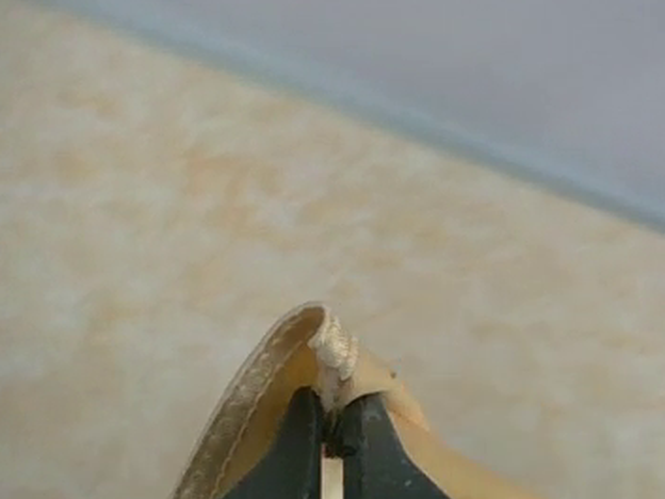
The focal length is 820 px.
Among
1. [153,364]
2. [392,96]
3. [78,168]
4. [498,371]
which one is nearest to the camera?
[153,364]

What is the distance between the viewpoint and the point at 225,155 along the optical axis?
23.45 inches

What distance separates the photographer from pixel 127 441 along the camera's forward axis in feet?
1.56

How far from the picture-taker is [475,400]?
2.001ft

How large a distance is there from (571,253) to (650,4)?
225 mm

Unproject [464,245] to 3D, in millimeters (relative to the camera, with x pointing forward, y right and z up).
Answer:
(670, 108, 2)

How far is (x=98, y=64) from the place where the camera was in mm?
578

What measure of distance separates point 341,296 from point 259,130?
5.53 inches

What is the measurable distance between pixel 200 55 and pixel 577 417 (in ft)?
1.35

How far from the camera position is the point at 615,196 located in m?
0.78

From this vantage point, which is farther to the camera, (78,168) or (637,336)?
(637,336)

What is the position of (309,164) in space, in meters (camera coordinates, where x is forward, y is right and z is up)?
(0.628, -0.017, 0.064)

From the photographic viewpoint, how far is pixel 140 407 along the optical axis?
0.49 metres

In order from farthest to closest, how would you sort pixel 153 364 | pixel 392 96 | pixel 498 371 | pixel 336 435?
pixel 392 96, pixel 498 371, pixel 153 364, pixel 336 435

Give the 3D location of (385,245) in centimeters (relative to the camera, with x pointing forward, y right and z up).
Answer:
(63.1, 4.1, 0.2)

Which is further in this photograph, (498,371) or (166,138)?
(498,371)

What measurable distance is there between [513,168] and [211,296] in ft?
1.08

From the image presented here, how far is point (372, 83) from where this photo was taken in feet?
2.21

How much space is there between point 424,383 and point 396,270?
0.295ft

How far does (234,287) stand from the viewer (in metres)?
0.56

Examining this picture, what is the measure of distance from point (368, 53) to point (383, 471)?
0.57 metres

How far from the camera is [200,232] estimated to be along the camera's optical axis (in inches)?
22.02

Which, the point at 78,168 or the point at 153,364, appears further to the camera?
the point at 78,168
